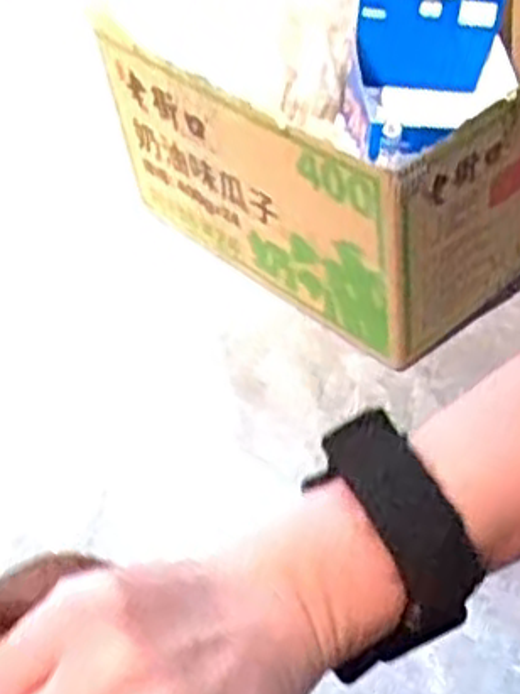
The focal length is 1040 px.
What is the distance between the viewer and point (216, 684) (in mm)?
251

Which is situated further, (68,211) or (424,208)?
(68,211)

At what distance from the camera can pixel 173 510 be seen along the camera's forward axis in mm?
1015

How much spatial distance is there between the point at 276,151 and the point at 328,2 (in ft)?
0.808

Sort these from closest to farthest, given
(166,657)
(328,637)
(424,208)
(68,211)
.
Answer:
(166,657)
(328,637)
(424,208)
(68,211)

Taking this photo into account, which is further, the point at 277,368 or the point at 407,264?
the point at 277,368

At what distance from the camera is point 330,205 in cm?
102.2

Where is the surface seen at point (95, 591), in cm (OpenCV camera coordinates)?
(-4.0, 6.0, 25.3)

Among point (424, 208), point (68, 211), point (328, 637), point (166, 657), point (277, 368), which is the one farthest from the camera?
point (68, 211)

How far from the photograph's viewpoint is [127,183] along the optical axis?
1332 millimetres

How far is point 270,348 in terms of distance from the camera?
114.0 centimetres

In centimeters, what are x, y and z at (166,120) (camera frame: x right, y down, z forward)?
(-10.0, -24.4, 118.3)

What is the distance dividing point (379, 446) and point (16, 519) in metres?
0.785

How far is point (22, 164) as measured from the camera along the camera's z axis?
1393mm

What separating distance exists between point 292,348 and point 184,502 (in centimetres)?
22.1

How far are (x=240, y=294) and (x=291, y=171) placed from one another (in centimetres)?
20.4

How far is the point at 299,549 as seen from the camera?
28.9 centimetres

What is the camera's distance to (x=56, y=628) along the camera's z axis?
0.824ft

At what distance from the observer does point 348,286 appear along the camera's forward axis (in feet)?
3.523

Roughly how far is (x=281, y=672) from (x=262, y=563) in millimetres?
31

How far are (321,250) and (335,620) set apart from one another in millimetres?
817

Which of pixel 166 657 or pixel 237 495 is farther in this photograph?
pixel 237 495

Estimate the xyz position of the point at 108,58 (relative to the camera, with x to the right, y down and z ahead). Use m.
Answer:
(-0.162, -0.311, 1.191)
